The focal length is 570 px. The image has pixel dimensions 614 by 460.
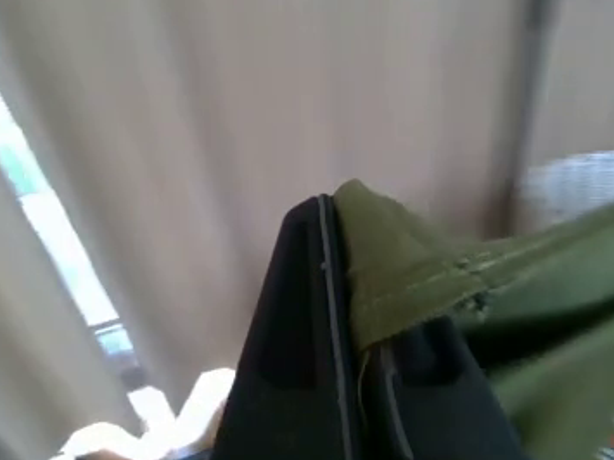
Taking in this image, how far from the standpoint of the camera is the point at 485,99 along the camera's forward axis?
97.3 cm

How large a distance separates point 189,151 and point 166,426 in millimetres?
604

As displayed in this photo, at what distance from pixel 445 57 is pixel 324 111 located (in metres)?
0.213

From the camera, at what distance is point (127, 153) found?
77.3 cm

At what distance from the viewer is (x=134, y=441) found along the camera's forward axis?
3.555 feet

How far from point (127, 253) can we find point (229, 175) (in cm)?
19.2

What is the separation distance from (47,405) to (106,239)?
15.77 inches

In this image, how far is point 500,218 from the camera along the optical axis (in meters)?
1.183

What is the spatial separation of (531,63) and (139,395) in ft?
2.882

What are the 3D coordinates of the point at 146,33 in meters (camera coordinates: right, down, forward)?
(-0.181, -0.220, 0.637)

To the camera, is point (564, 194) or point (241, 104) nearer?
point (241, 104)

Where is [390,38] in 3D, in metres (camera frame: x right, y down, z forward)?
(0.118, -0.278, 0.834)

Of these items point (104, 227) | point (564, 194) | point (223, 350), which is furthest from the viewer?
point (223, 350)

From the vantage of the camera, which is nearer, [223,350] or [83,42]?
[83,42]

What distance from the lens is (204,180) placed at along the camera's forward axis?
796 millimetres

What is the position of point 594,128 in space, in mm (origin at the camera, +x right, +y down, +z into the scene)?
(553, -197, 1118)

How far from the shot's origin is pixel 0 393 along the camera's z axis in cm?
90.6

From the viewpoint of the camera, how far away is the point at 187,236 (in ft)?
2.859

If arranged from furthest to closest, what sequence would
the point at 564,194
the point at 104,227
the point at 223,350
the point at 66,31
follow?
the point at 223,350 → the point at 564,194 → the point at 104,227 → the point at 66,31

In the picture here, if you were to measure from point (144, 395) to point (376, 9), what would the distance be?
755 mm

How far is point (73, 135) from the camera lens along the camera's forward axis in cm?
69.4

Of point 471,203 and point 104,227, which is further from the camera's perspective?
point 471,203

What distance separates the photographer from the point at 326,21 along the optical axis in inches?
28.29
